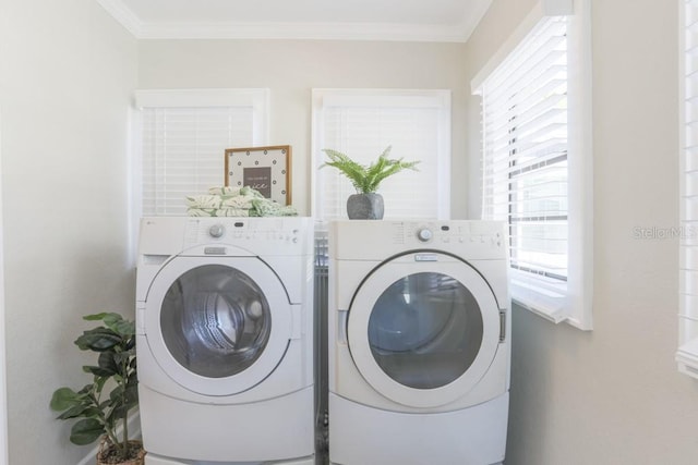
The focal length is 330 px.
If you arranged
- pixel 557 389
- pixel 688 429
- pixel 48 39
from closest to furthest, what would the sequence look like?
1. pixel 688 429
2. pixel 557 389
3. pixel 48 39

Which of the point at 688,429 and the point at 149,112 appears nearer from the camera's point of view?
the point at 688,429

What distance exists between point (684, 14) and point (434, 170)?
1389 mm

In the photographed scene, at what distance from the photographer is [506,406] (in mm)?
1245

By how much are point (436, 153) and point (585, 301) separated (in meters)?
1.28

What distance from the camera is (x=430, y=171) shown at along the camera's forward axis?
2.07 m

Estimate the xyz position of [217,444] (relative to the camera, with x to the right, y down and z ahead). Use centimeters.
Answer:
(-50, 82, 128)

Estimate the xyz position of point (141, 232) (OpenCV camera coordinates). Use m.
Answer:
(-0.80, 0.00, 1.29)

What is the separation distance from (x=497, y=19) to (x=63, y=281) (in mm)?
2376

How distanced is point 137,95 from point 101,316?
4.41 ft

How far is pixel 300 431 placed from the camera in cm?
129

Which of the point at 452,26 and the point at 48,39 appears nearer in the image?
the point at 48,39

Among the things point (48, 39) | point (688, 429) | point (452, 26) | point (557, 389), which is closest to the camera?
point (688, 429)

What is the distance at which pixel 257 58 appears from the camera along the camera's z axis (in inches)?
81.2

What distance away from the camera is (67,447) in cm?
151

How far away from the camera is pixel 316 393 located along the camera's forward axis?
1.74 meters

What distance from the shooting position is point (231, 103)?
2033 millimetres

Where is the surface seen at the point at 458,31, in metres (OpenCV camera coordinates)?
(0.67, -1.23, 2.03)

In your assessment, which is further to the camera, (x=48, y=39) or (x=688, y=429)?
(x=48, y=39)

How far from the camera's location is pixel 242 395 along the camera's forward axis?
4.11ft

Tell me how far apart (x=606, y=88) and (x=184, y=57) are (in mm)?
2180

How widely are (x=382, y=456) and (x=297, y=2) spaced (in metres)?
2.20

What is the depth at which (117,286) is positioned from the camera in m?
1.87
